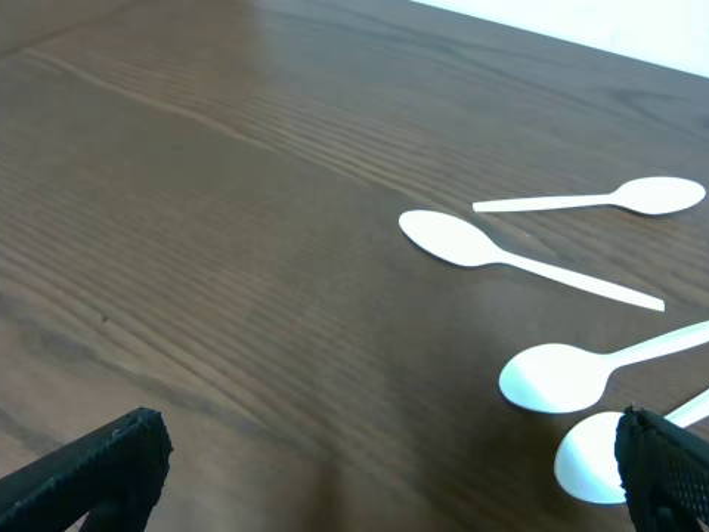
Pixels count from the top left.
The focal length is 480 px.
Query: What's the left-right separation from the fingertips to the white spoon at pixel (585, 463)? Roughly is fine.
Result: right by 9 cm
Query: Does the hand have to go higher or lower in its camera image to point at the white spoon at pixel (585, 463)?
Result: down
